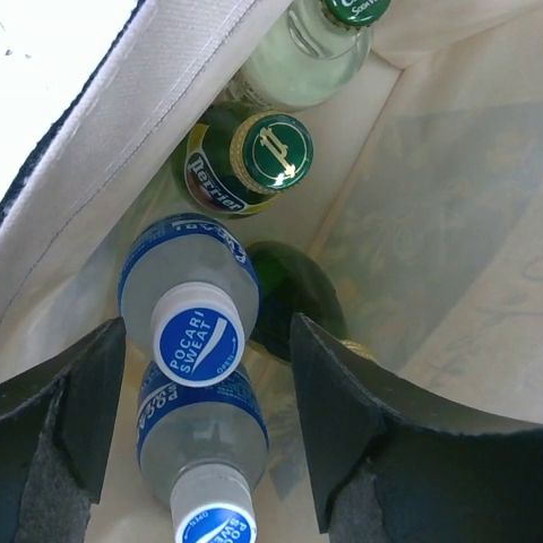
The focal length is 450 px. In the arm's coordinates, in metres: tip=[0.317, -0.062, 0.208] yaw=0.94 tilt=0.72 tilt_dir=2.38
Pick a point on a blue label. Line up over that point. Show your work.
Blue label: at (218, 525)
Spot straight below the gripper: (206, 328)
Gap right in the picture ≈ 0.003 m
Gap up in the picture ≈ -0.070 m
Picture right, in the arm's axes = (cos(yaw), sin(yaw)) = (cos(0.94), sin(0.94)) = (0.590, 0.808)
Picture up, in the arm's axes = (-sin(yaw), cos(yaw)) = (-0.808, 0.590)
Move = gap right · picture right + gap up · picture up = 0.003 · (0.590, 0.808) + (-0.070) · (-0.808, 0.590) = (0.058, -0.039) m
Goal = tip + move = (0.317, -0.062) + (0.058, -0.039) = (0.375, -0.101) m
Length of the move = √(0.058² + (-0.039)²) = 0.070 m
Lined up already (within 0.02 m)? 0.070 ≥ 0.02, so no
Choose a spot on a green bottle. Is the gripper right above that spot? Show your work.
Green bottle: at (246, 153)
Spot straight below the gripper: (206, 328)
Gap right in the picture ≈ 0.015 m
Gap up in the picture ≈ 0.058 m
Picture right, in the arm's axes = (cos(yaw), sin(yaw)) = (cos(0.94), sin(0.94)) = (0.590, 0.808)
Picture up, in the arm's axes = (-sin(yaw), cos(yaw)) = (-0.808, 0.590)
Move = gap right · picture right + gap up · picture up = 0.015 · (0.590, 0.808) + 0.058 · (-0.808, 0.590) = (-0.038, 0.046) m
Goal = tip + move = (0.317, -0.062) + (-0.038, 0.046) = (0.279, -0.016) m
Length of the move = √((-0.038)² + 0.046²) = 0.060 m
Lined up (within 0.02 m)? 0.060 ≥ 0.02, so no
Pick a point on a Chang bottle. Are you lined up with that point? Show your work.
Chang bottle: at (313, 50)
Spot straight below the gripper: (206, 328)
Gap right in the picture ≈ 0.053 m
Gap up in the picture ≈ 0.106 m
Picture right, in the arm's axes = (cos(yaw), sin(yaw)) = (cos(0.94), sin(0.94)) = (0.590, 0.808)
Picture up, in the arm's axes = (-sin(yaw), cos(yaw)) = (-0.808, 0.590)
Move = gap right · picture right + gap up · picture up = 0.053 · (0.590, 0.808) + 0.106 · (-0.808, 0.590) = (-0.054, 0.105) m
Goal = tip + move = (0.317, -0.062) + (-0.054, 0.105) = (0.263, 0.043) m
Length of the move = √((-0.054)² + 0.105²) = 0.118 m
Lined up (within 0.02 m)? 0.118 ≥ 0.02, so no
